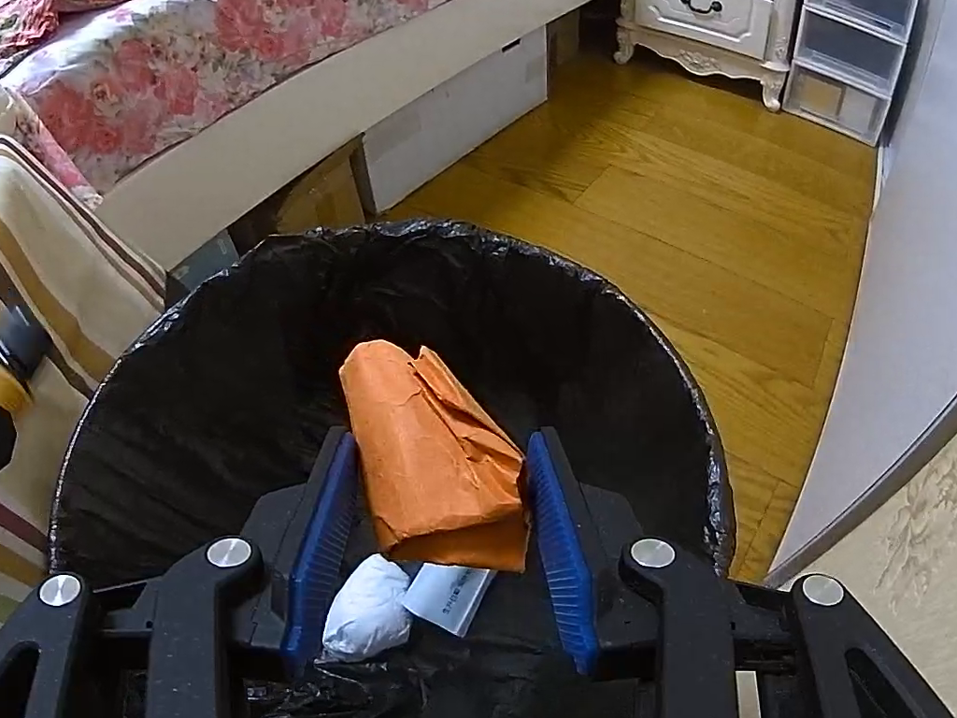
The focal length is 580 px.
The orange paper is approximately 2.9 cm in width.
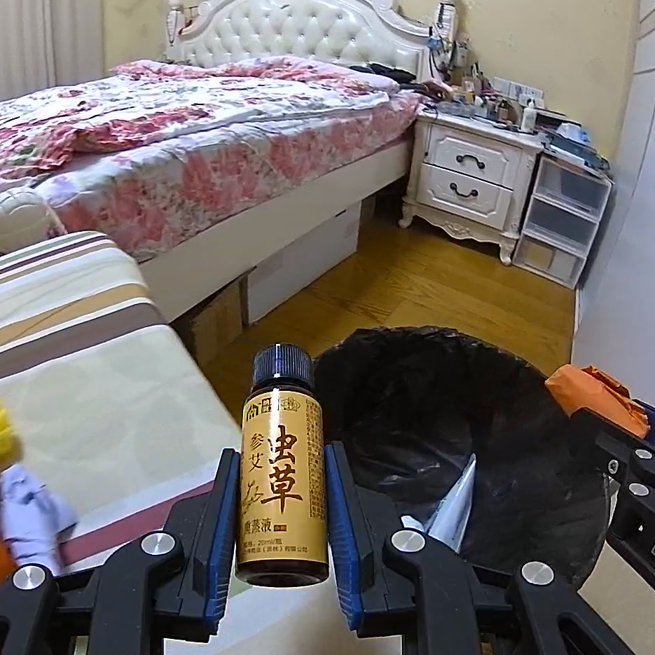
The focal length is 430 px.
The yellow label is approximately 2.1 cm in width.
